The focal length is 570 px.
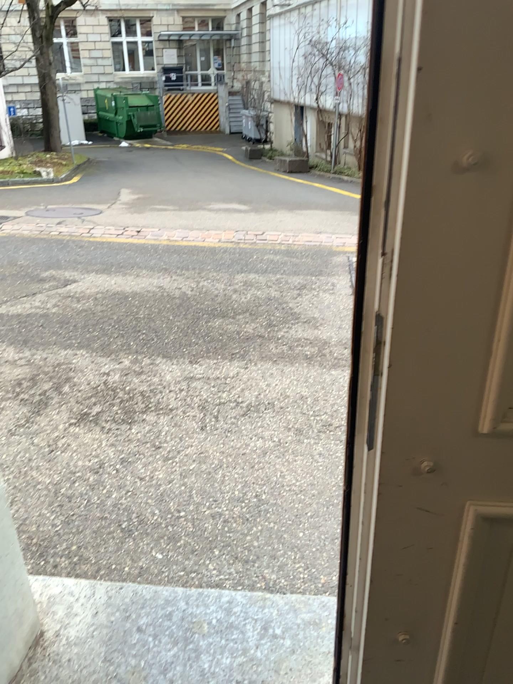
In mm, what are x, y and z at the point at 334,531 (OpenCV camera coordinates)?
(297, 745, 2148)

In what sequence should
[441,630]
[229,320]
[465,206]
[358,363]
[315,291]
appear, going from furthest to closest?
[315,291]
[229,320]
[441,630]
[358,363]
[465,206]

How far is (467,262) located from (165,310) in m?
3.74

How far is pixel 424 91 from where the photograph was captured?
0.60m

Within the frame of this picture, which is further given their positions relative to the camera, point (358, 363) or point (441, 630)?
point (441, 630)

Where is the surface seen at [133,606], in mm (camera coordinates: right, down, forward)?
(-371, 827, 1729)

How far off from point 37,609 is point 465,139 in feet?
5.77

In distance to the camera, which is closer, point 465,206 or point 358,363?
point 465,206

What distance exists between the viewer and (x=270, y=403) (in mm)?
3055

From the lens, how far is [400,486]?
82cm

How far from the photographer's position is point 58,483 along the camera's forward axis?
7.99 ft

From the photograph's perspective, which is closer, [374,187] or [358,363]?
[374,187]

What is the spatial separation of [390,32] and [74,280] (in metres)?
4.54

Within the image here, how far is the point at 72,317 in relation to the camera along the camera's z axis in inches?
161

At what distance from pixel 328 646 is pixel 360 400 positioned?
108 centimetres

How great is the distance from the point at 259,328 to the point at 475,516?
322 centimetres

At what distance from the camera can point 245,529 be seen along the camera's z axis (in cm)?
220

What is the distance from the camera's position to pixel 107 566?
2.00 meters

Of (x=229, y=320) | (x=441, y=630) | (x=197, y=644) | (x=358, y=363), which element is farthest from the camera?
(x=229, y=320)

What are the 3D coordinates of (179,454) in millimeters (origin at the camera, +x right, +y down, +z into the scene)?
(-354, 554, 2633)

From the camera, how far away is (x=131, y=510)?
7.50ft

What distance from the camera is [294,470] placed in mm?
2541

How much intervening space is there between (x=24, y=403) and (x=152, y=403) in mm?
678
